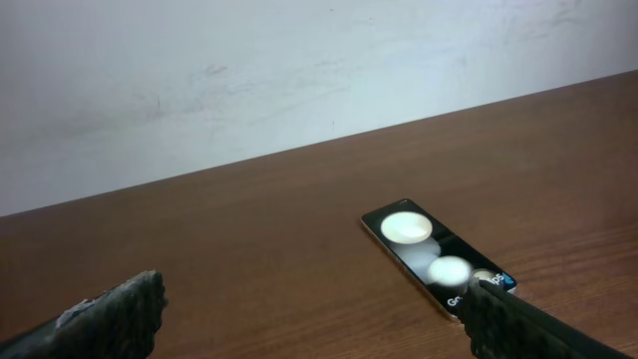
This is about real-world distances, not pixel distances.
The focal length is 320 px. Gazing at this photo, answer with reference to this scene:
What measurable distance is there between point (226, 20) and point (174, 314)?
439 mm

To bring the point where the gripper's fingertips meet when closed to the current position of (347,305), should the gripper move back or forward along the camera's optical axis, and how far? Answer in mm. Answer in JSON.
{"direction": "forward", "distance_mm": 202}

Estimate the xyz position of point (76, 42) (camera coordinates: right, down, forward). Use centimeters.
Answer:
(-37.8, -21.4, 49.7)

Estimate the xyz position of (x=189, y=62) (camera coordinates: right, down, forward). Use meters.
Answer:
(-0.216, -0.196, 0.537)

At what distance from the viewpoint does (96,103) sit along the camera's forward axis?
540 mm

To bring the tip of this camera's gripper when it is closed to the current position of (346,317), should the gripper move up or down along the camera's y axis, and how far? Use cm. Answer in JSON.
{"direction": "down", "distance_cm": 8.8}

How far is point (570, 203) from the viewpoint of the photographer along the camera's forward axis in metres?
0.364

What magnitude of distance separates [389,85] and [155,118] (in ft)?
1.410

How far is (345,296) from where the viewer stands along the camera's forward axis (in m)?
0.307

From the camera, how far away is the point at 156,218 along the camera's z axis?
1.621ft

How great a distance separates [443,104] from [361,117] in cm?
17.0

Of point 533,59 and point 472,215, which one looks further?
point 533,59

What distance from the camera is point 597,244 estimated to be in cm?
30.7

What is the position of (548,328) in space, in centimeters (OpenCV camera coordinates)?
(4.7, 3.1, 6.6)

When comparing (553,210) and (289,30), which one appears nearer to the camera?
(553,210)

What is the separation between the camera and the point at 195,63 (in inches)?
21.23

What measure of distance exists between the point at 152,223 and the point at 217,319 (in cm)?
24.1

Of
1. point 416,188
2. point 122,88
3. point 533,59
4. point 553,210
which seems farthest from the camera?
point 533,59

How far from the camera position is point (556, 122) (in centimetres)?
54.1

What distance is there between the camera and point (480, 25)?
58.8 cm

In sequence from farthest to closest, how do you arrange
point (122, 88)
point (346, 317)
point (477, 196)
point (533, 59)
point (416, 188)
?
point (533, 59) > point (122, 88) > point (416, 188) > point (477, 196) > point (346, 317)

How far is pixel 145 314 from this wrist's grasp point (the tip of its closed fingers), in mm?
47

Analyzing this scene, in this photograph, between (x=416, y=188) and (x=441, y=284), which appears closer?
(x=441, y=284)

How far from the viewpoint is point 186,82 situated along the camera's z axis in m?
0.550

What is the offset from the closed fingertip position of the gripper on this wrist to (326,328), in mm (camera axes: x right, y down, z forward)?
(7, 95, 185)

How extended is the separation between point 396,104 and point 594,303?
0.454 m

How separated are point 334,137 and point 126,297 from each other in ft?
1.899
